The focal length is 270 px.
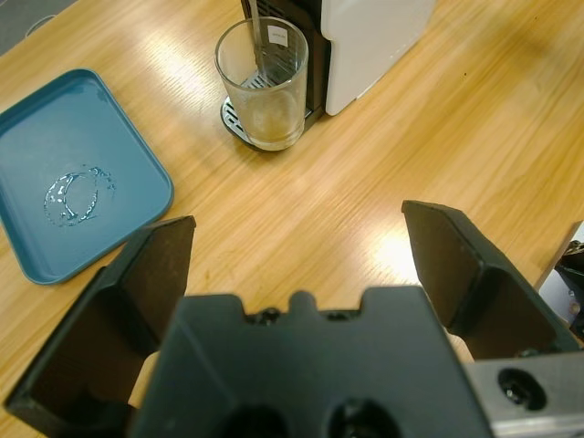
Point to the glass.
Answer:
(263, 84)

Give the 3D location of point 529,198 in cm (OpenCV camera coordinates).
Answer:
(24.8, -4.1, 28.7)

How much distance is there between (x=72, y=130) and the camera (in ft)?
1.03

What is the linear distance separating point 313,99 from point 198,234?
182 mm

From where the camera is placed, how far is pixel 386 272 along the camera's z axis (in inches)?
10.56

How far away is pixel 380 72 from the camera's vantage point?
32.2 centimetres

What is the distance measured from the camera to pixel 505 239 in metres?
0.28

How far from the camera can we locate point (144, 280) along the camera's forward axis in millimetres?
83

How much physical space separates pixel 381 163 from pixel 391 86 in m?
0.11

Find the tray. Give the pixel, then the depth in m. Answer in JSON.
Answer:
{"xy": [68, 182], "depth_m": 0.297}

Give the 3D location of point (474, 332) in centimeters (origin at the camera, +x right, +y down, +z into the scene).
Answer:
(5.4, 2.9, 8.3)

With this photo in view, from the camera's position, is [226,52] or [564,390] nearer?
[564,390]

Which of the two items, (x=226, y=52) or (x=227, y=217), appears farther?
(x=227, y=217)

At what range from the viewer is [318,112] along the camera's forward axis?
30.0cm

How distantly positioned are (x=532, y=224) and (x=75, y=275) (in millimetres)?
471

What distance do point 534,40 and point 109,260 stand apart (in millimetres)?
585

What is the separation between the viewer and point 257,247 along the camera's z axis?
27.6cm

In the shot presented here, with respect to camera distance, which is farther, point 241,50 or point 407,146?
point 407,146

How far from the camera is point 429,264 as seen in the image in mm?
99
